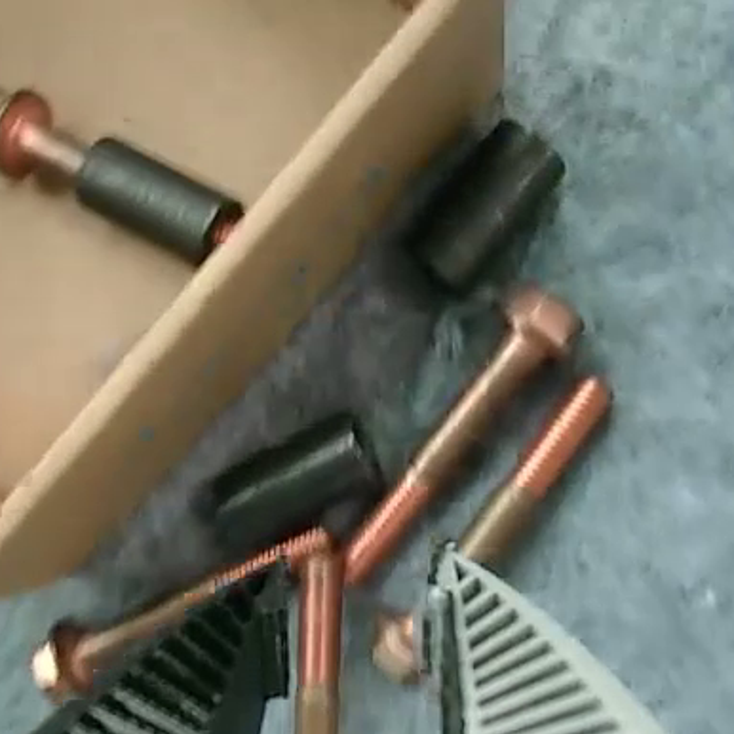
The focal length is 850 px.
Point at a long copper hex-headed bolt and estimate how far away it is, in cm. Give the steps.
Location: (546, 328)
Edges: (391, 550), (556, 299)
Span in the image = √((556 - 391)² + (550 - 299)²) = 300 px
True span ≈ 6.5 cm
Depth = focal length · true span / span in the image = 850 · 6.5 / 300 = 18.4 cm
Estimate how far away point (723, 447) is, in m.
0.180
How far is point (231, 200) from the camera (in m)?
0.190
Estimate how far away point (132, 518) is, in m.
0.209
